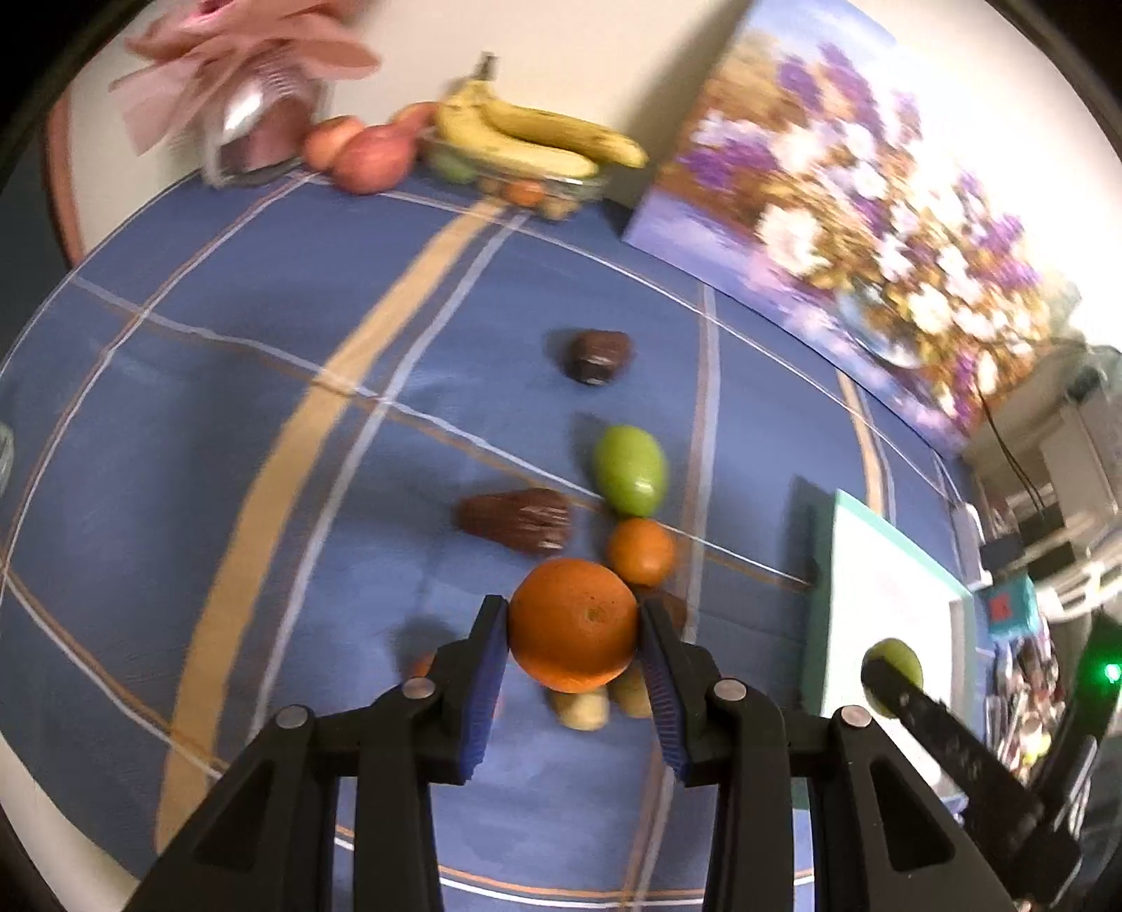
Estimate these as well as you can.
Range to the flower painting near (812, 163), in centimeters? 26.5
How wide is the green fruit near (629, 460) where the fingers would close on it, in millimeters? 39
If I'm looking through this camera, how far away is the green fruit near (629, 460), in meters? 0.218
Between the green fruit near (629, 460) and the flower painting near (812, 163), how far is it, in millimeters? 357
